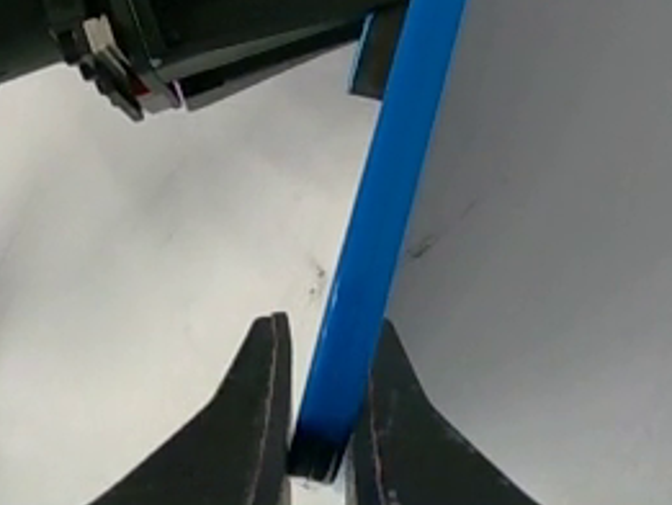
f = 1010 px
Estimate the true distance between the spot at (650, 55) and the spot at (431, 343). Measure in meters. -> About 0.099 meters.
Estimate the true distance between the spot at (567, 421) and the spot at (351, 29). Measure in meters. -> About 0.141 meters.
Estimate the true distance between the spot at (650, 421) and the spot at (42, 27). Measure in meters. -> About 0.195 meters.
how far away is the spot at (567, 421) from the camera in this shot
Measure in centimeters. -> About 24.3 centimeters.
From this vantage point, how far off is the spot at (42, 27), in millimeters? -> About 286 millimeters.
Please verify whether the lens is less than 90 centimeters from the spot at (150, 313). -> Yes.
